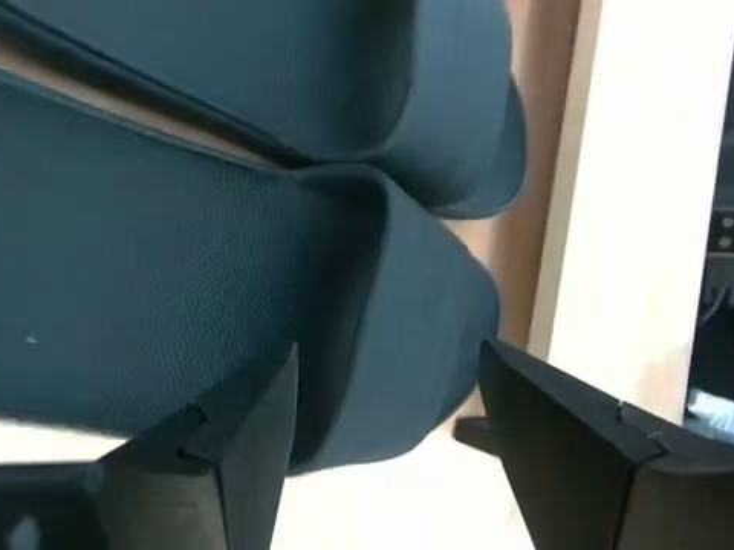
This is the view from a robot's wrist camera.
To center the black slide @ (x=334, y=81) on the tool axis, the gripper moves 0.6 inches left and 2.4 inches up.
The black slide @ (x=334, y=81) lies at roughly 6.2 inches from the camera.
